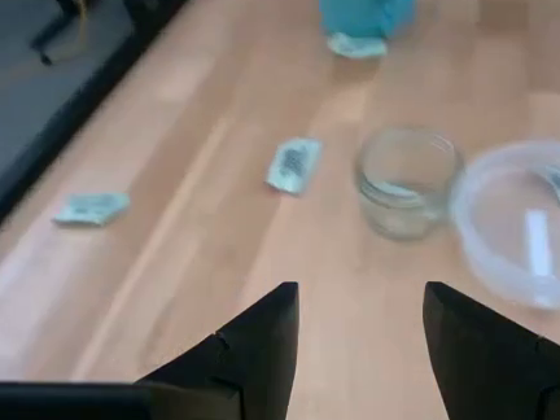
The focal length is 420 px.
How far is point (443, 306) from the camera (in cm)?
8.9
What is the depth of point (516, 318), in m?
0.255
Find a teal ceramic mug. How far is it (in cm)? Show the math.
Location: (364, 14)
Endpoints: (322, 14), (412, 14)
Size in pixels = 412 - 322 = 90 px
Physical size ≈ 9.7 cm
Depth = focal length * physical size / size in pixels = 420 * 9.7 / 90 = 45.3 cm
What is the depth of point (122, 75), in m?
0.480
